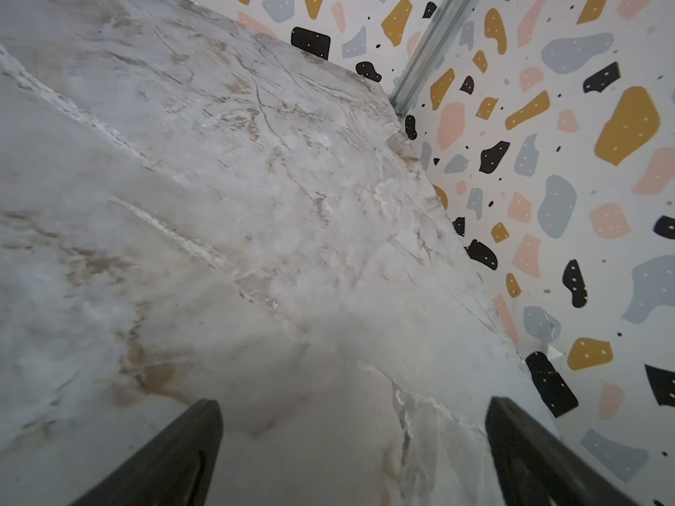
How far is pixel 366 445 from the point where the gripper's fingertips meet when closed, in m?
0.077

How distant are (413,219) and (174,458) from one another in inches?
10.13

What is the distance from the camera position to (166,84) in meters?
0.237

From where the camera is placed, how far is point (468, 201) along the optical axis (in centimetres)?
38.2

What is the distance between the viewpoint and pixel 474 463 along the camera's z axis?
17.6 cm

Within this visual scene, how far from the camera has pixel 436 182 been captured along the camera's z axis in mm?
432

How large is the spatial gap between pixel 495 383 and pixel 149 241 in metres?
0.256

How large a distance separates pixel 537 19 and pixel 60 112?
45.0 centimetres

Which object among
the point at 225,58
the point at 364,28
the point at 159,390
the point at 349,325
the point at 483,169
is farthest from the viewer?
the point at 364,28

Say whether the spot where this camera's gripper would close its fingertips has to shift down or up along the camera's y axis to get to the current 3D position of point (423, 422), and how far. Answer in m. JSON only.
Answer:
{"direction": "down", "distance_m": 0.049}

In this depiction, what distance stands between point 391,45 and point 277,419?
48.4 centimetres

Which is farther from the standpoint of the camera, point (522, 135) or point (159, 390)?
point (522, 135)

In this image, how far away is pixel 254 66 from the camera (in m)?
0.311

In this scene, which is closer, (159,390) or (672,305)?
(159,390)

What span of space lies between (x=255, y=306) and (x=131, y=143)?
0.426 feet

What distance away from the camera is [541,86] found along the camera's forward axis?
305 millimetres

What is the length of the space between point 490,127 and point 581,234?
0.555 ft

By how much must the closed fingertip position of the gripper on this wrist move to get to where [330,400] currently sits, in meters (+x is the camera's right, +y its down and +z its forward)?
(-0.011, 0.026, 0.064)

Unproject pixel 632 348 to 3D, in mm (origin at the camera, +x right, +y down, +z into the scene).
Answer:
(258, 78, 232)

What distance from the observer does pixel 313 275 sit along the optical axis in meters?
0.199

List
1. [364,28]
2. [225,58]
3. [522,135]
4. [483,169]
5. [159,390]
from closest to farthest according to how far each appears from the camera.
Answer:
[159,390] → [225,58] → [522,135] → [483,169] → [364,28]

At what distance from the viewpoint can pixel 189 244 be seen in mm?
173

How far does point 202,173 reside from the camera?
20.5 centimetres

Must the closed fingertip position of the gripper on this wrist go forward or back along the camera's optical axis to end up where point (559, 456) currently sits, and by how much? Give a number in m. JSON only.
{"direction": "back", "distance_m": 0.030}

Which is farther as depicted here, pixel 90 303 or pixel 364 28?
pixel 364 28

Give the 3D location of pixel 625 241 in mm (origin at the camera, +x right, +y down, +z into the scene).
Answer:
(258, -9, 237)

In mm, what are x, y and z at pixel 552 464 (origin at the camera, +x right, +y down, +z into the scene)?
(52, 47, 65)
